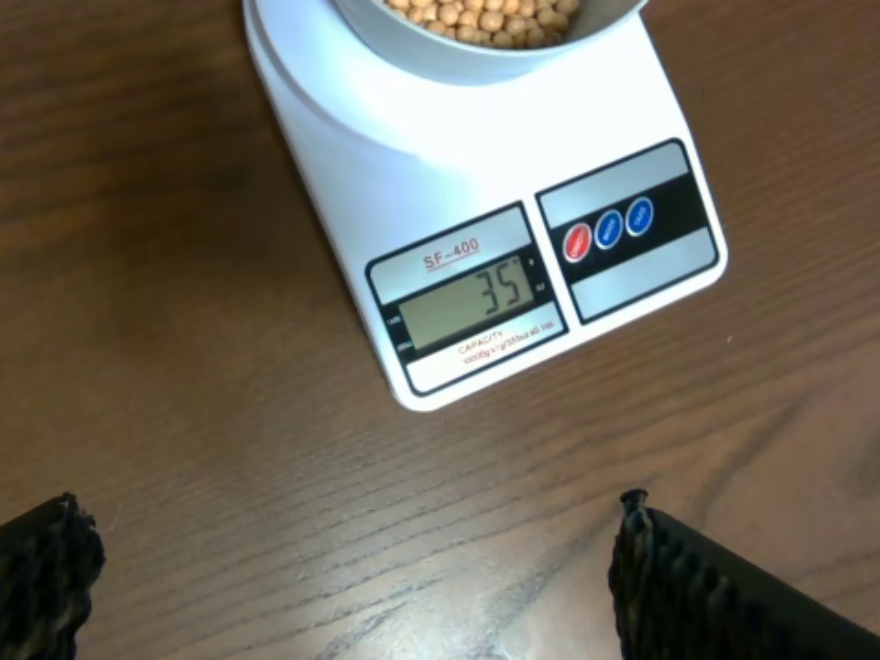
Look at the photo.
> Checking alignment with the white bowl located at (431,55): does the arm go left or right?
Right
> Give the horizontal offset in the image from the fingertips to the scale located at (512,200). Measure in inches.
Right: 2.3in
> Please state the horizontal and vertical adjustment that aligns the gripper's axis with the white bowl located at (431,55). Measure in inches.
Right: 0.9in, up: 2.7in
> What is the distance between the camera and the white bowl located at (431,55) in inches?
6.8in
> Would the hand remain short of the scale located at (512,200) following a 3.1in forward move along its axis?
Yes
